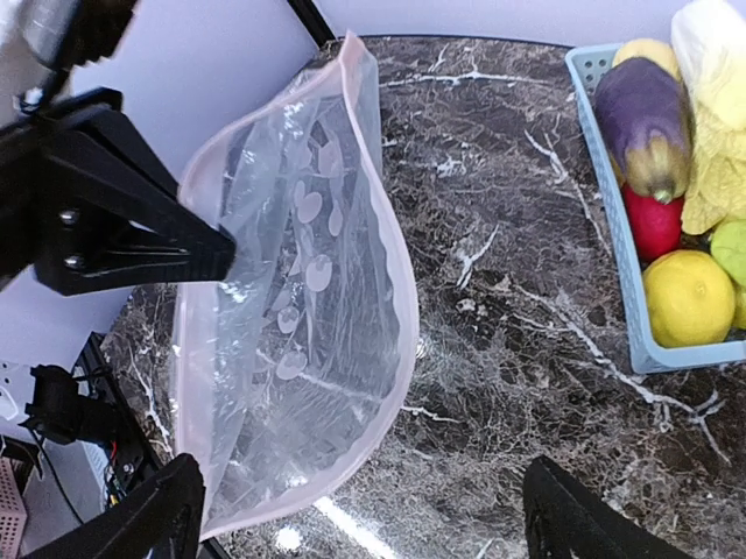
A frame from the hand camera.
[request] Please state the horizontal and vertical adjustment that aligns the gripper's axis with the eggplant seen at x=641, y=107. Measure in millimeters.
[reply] Aligning the claw with the eggplant seen at x=641, y=107 in the tool frame takes 165 millimeters right and 101 millimeters up.
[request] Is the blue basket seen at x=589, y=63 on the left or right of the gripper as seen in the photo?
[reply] The blue basket seen at x=589, y=63? right.
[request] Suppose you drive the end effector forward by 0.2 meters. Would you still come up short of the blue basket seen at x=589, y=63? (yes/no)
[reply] yes
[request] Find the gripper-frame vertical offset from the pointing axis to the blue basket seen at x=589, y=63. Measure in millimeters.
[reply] In the end effector's frame, the vertical correction needed to align with the blue basket seen at x=589, y=63 is 144 millimeters up.
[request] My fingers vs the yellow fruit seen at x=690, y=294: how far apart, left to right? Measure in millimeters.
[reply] Roughly 199 millimeters right.
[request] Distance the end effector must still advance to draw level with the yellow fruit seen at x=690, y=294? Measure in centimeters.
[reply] Roughly 10.2 centimeters ahead of the tips.
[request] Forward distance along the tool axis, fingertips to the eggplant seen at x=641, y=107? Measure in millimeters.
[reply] About 146 millimeters along the axis.
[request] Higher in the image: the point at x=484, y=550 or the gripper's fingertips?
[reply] The gripper's fingertips are higher in the image.
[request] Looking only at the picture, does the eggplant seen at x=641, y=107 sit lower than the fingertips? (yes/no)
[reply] No.
